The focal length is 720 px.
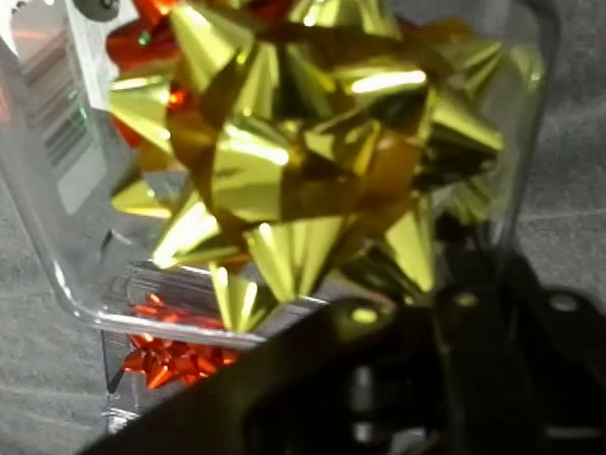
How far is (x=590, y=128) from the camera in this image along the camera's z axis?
27.8 centimetres

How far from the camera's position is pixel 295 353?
0.110 meters

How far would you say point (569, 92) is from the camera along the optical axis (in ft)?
0.885

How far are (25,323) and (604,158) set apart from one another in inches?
13.67

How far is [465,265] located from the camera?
142mm

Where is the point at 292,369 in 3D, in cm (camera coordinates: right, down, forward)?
(-0.1, 2.1, 10.7)

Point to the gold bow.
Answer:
(309, 150)

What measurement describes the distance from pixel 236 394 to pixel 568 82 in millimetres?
214

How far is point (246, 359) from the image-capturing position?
109 millimetres

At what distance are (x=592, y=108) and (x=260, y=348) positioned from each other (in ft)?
0.688

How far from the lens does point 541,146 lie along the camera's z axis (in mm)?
290

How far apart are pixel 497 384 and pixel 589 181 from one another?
222 mm

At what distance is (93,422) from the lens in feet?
1.645

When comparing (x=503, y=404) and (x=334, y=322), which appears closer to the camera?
(x=503, y=404)

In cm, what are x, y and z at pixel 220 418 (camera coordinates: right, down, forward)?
(-1.1, 2.5, 9.7)

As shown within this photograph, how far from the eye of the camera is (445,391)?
9.6 centimetres
